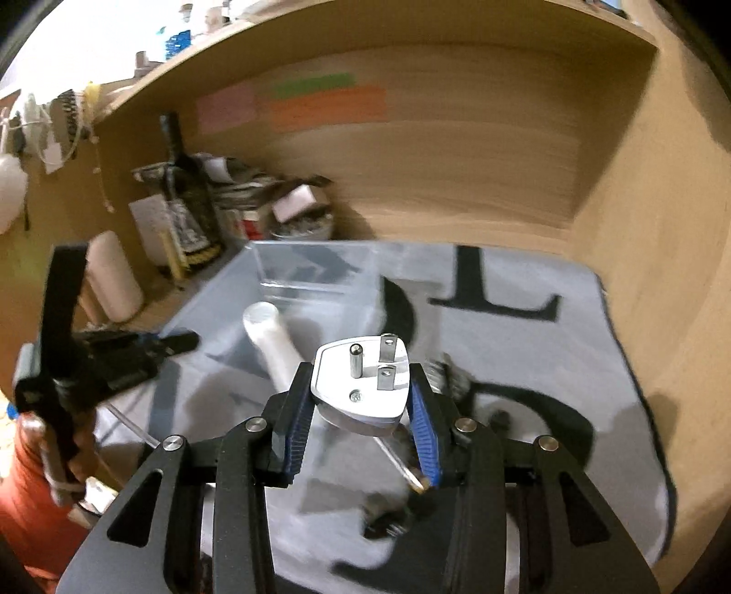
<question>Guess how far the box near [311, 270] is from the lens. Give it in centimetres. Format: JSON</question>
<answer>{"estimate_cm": 33.3}</answer>
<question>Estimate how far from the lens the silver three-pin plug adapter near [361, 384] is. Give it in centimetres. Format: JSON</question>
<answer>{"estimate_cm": 11.1}</answer>
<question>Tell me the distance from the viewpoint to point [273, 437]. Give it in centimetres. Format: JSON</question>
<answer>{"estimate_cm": 7.4}</answer>
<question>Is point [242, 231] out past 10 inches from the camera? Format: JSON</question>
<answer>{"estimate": true}</answer>
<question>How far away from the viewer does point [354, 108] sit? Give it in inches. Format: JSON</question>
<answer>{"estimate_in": 14.7}</answer>
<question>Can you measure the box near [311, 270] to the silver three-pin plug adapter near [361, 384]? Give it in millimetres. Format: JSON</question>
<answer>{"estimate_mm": 240}</answer>
